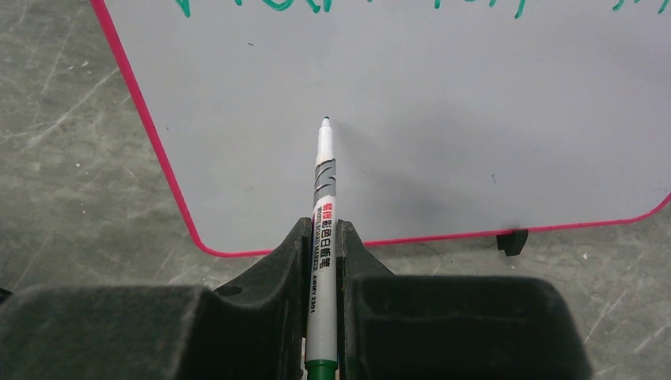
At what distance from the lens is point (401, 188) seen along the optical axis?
263 millimetres

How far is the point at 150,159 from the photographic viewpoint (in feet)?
1.055

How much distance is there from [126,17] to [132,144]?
186mm

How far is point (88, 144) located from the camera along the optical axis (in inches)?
12.53

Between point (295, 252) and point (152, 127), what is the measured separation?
15.2 cm

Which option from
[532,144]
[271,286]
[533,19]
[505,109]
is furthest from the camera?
[532,144]

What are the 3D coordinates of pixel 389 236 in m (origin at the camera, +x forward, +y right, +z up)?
(0.297, 0.041, -0.041)

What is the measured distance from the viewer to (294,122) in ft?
0.709

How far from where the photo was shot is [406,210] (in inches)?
11.00

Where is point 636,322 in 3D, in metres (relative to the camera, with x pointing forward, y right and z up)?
(0.335, 0.291, -0.132)

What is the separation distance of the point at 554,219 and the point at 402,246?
5.49 inches

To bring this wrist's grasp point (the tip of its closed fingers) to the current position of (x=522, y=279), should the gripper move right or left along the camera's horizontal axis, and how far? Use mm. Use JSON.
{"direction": "right", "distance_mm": 25}

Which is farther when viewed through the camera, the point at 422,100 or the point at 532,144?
the point at 532,144

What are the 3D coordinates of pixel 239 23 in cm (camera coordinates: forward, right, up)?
(17.4, -5.2, 8.4)

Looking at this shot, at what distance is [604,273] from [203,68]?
0.403m

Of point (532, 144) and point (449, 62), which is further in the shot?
point (532, 144)

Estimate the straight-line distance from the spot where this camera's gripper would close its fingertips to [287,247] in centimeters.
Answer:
3.7

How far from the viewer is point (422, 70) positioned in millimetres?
201

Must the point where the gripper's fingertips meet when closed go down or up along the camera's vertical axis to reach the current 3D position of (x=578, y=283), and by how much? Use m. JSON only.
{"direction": "down", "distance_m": 0.076}

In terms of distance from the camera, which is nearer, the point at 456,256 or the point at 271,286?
the point at 271,286

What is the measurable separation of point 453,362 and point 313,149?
208 mm

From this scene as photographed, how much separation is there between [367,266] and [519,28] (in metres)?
0.173

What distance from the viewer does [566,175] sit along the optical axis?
0.275 metres

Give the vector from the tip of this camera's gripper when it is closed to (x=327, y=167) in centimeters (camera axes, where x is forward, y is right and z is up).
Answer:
(0.9, -0.1, 2.8)

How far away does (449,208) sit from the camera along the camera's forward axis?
0.284 m

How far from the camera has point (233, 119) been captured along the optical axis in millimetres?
210

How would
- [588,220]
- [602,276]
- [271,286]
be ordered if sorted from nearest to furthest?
[271,286]
[588,220]
[602,276]
